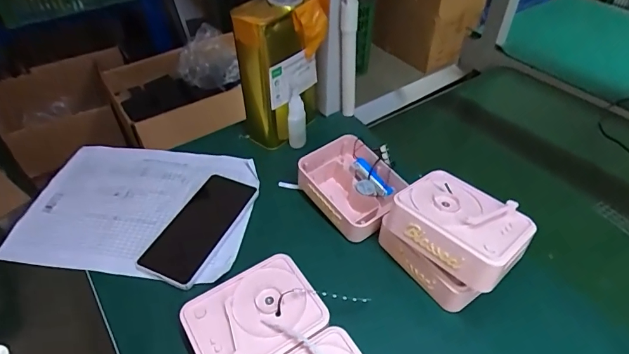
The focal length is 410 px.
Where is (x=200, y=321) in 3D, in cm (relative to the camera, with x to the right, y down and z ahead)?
(-11.1, 14.0, 39.6)

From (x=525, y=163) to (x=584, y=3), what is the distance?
372 millimetres

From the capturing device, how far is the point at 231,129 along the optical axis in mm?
663

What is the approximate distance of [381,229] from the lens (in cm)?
49.3

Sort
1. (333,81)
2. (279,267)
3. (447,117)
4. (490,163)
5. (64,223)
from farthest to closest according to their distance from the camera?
1. (490,163)
2. (447,117)
3. (333,81)
4. (64,223)
5. (279,267)

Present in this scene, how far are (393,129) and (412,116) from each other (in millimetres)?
49

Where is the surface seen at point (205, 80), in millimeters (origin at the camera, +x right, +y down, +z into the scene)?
(-395, -349, 1480)

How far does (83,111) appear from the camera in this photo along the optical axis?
1297mm

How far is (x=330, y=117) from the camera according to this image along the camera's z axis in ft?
2.23

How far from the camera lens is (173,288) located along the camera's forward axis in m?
0.45

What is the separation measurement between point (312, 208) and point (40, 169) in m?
1.24

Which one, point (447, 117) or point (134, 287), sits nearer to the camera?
point (134, 287)

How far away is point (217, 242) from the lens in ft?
1.64

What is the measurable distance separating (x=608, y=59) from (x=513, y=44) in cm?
18.7

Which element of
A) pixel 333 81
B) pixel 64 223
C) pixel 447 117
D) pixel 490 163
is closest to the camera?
pixel 64 223

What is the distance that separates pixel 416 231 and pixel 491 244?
0.07m

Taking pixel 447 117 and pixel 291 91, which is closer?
pixel 291 91

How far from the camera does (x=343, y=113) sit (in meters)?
0.69

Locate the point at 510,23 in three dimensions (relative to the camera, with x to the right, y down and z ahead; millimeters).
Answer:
(413, -323, 859)

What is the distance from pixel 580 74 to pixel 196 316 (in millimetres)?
906

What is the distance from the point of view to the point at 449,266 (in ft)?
1.32

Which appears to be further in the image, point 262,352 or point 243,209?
point 243,209

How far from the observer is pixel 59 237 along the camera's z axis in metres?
0.50
